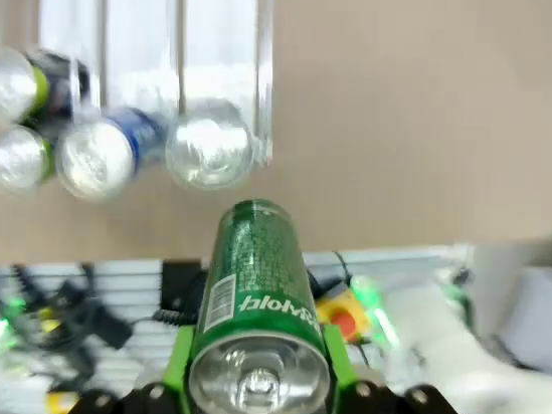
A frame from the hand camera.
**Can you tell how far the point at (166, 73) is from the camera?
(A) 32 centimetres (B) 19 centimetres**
(A)

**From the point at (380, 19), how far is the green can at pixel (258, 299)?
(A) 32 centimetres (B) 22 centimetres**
(A)

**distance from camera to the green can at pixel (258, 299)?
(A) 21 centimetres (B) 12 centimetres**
(B)

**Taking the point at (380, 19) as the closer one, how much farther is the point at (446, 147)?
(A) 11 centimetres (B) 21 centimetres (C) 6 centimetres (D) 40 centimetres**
(C)

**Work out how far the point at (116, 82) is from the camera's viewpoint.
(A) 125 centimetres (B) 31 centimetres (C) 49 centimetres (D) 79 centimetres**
(B)

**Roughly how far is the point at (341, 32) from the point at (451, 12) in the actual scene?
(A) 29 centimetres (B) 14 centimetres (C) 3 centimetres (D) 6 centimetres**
(B)

